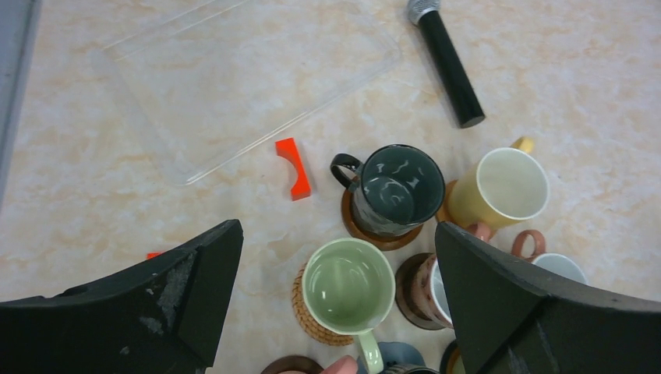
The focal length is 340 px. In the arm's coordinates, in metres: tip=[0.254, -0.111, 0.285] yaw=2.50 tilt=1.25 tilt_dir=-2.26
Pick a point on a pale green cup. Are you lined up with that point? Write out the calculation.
Pale green cup: at (348, 274)
Going straight down, the gripper lands at: (311, 280)
Offset right in the image ≈ 0.046 m
Offset up in the image ≈ 0.013 m
Image right, in the arm's axes = (cos(yaw), sin(yaw)) = (cos(2.50), sin(2.50)) = (-0.801, 0.598)
Image up, in the arm's axes = (-sin(yaw), cos(yaw)) = (-0.598, -0.801)
Move = offset right × image right + offset up × image up = 0.046 × (-0.801, 0.598) + 0.013 × (-0.598, -0.801) = (-0.045, 0.017) m
Target = tip + move = (0.254, -0.111) + (-0.045, 0.017) = (0.209, -0.094) m
Distance to move = √((-0.045)² + 0.017²) = 0.048 m
Lined up (within 0.02 m)? 0.048 ≥ 0.02, so no
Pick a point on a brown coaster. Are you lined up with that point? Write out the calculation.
Brown coaster: at (407, 270)
Going straight down, the gripper lands at: (311, 280)
Offset right in the image ≈ 0.120 m
Offset up in the image ≈ 0.020 m
Image right, in the arm's axes = (cos(yaw), sin(yaw)) = (cos(2.50), sin(2.50)) = (-0.801, 0.598)
Image up, in the arm's axes = (-sin(yaw), cos(yaw)) = (-0.598, -0.801)
Move = offset right × image right + offset up × image up = 0.120 × (-0.801, 0.598) + 0.020 × (-0.598, -0.801) = (-0.108, 0.056) m
Target = tip + move = (0.254, -0.111) + (-0.108, 0.056) = (0.146, -0.055) m
Distance to move = √((-0.108)² + 0.056²) = 0.122 m
Lined up (within 0.02 m)? 0.122 ≥ 0.02, so no
